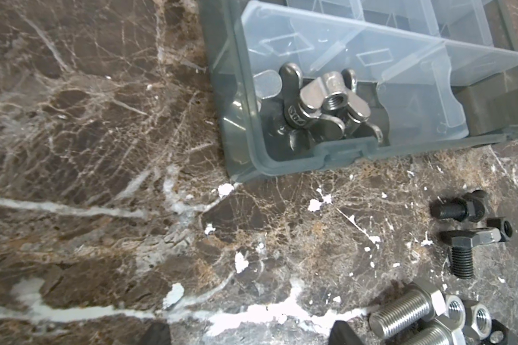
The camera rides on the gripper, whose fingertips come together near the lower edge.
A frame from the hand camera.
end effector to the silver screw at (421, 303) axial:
0.073 meters
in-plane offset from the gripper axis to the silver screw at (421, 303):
0.116 meters to the right / 0.070 meters down
